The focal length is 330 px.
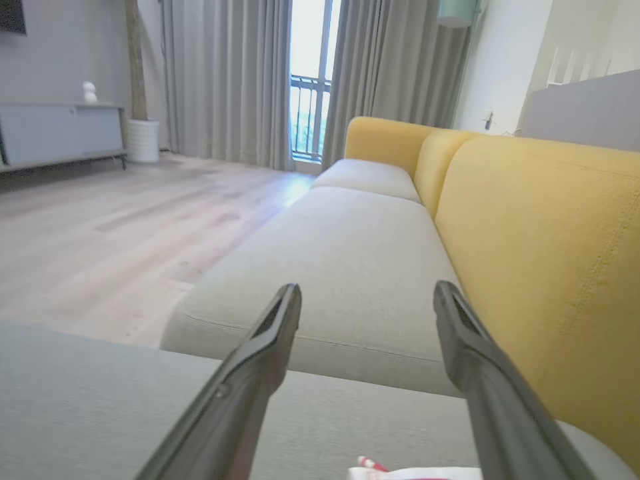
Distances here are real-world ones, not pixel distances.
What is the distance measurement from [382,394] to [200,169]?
10.544 feet

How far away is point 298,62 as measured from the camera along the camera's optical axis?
3.587 m

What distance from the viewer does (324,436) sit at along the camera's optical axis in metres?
0.303

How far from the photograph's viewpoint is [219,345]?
52.6 cm

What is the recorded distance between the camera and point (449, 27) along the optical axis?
303.6 cm

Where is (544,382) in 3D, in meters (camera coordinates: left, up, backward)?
(-0.328, -0.208, -0.426)

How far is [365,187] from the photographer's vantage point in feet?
5.180

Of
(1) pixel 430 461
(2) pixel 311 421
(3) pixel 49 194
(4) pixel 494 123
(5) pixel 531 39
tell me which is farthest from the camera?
(3) pixel 49 194

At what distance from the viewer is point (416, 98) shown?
10.713ft

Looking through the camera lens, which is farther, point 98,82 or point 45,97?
point 98,82

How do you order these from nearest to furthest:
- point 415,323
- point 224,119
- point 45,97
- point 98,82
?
point 415,323 → point 45,97 → point 98,82 → point 224,119

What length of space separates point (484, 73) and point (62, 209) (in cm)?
273.1

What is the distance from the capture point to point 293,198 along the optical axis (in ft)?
8.709

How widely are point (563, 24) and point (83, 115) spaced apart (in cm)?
284.1

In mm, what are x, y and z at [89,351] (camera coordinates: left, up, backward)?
(272, -132, -410)

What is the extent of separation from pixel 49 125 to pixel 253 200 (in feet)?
4.187

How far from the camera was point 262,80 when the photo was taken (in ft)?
11.568

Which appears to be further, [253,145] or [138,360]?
[253,145]

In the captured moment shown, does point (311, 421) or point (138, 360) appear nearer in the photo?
point (311, 421)

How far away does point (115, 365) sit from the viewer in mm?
389

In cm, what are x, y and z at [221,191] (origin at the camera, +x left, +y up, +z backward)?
(72.9, 35.5, -260.2)

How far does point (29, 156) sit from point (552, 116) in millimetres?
2746

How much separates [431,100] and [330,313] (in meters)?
3.274
